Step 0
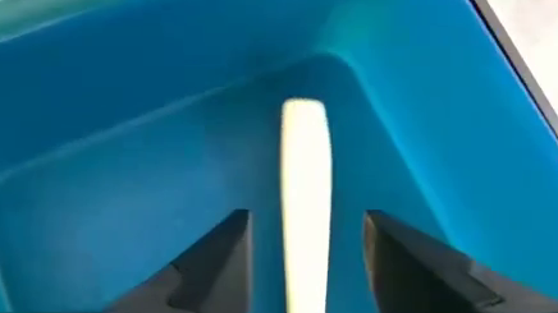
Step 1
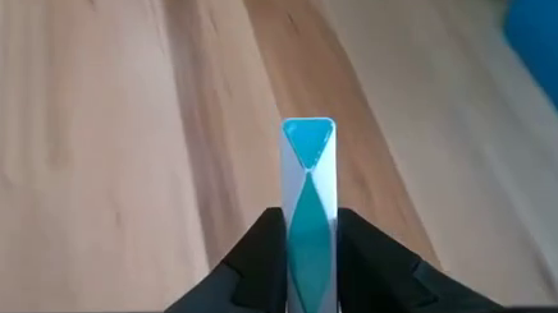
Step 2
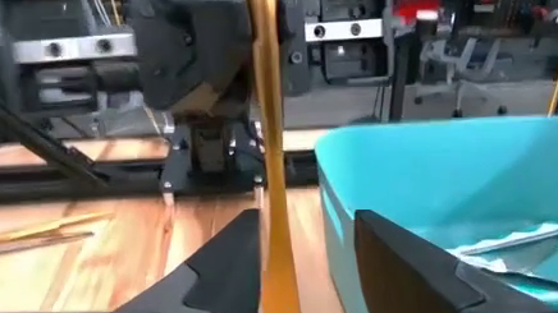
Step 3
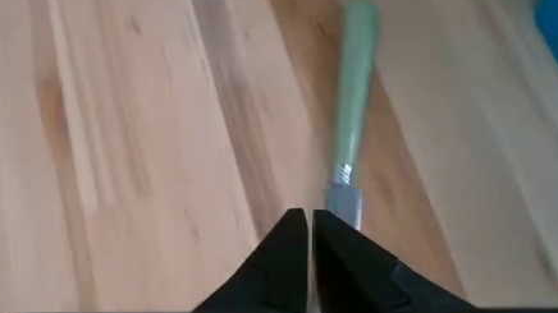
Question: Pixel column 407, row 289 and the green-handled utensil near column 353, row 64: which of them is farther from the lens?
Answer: The green-handled utensil near column 353, row 64.

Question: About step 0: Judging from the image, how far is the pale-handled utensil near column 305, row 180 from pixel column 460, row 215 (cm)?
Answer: 7.0 cm.

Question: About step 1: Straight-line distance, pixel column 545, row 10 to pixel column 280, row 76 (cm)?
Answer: 13.2 cm.

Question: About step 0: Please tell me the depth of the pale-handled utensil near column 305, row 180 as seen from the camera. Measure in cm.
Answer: 14.6 cm.

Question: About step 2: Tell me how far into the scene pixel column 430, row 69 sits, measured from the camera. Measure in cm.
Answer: 333.4 cm.

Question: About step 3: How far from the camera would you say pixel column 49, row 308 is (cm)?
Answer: 21.1 cm.

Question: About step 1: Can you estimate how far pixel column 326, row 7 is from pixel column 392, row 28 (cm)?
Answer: 3.8 cm.

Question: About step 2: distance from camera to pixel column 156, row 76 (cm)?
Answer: 17.5 cm.

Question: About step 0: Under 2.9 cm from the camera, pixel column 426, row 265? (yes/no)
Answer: No.

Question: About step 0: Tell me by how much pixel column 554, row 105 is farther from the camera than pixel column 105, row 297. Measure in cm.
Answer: 5.9 cm.

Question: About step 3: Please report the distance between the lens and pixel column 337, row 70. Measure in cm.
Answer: 22.8 cm.

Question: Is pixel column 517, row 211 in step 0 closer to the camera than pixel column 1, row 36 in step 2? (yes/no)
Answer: Yes.

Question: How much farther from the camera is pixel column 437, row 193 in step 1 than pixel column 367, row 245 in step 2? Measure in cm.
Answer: 8.7 cm.

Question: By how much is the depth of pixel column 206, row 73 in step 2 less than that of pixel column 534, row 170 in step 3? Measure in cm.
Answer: 4.6 cm.

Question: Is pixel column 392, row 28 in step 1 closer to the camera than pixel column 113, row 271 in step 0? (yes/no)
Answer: No.

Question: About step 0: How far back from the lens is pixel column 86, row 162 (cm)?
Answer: 16.0 cm.

